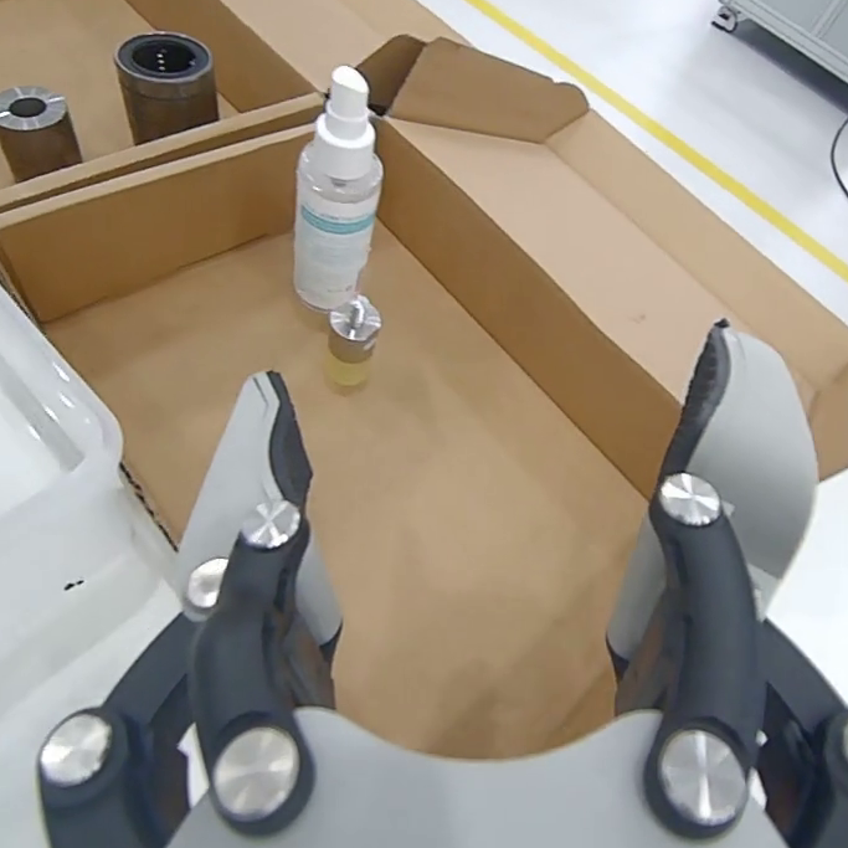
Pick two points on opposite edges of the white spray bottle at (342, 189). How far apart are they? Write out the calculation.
Real span ≈ 3.8 cm
Edge pixels: (297, 182), (378, 196)
Span in pixels = √((378 − 297)² + (196 − 182)²) = 82 px
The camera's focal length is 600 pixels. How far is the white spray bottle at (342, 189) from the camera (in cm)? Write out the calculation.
Distance from the camera = focal length × real span ÷ span in pixels = 600 × 3.8 ÷ 82 = 27.8 cm
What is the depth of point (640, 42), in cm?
221.6
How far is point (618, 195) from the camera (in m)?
0.511
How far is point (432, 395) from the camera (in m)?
0.344
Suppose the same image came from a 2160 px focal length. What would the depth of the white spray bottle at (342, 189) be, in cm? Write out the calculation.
Distance from the camera = focal length × real span ÷ span in pixels = 2160 × 3.8 ÷ 82 = 100.1 cm
